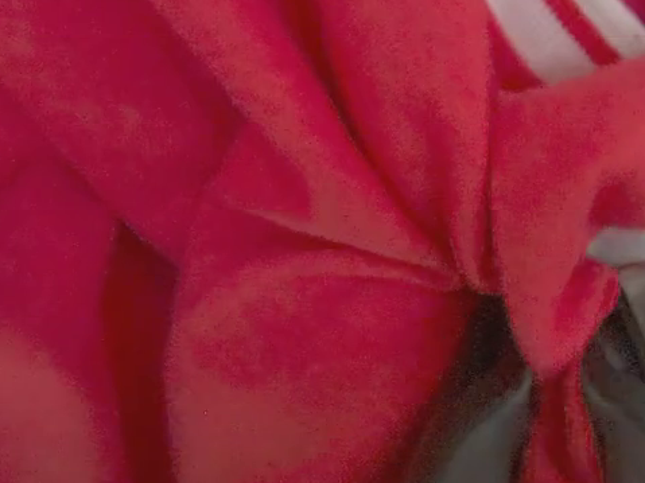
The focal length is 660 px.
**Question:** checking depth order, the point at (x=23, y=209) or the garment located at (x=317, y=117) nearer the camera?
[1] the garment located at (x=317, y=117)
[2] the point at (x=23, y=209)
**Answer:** 1

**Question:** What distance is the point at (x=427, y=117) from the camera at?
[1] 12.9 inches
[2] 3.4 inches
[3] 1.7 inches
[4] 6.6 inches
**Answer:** 2

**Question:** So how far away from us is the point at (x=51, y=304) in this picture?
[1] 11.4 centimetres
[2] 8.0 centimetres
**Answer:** 1

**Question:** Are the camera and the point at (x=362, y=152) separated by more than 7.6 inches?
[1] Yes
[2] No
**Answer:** 2

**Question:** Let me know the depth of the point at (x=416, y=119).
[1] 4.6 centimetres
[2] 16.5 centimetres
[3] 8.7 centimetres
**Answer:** 3

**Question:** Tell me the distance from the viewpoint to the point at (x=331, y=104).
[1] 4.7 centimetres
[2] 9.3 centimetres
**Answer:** 2

